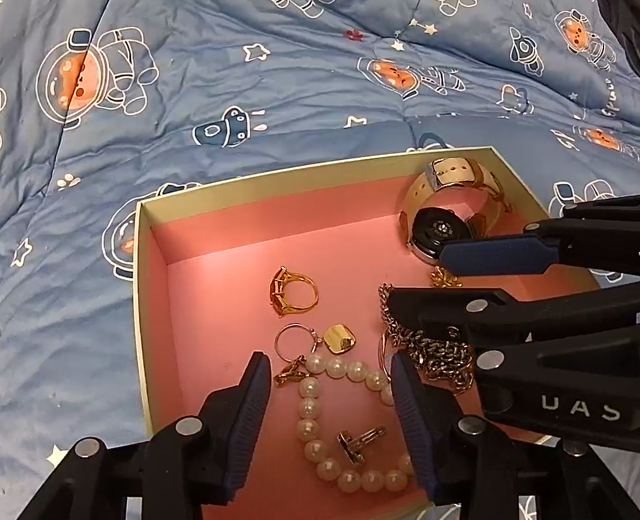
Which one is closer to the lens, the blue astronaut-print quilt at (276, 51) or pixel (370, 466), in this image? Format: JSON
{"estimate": "pixel (370, 466)"}
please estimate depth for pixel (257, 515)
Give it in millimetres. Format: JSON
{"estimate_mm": 114}
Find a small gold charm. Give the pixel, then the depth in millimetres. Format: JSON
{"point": [341, 339], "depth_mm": 162}
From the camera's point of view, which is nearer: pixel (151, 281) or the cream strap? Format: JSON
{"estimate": "pixel (151, 281)"}
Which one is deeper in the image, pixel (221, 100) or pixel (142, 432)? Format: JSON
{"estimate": "pixel (221, 100)"}
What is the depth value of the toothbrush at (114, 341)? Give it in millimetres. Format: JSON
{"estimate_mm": null}
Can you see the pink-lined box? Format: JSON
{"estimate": true}
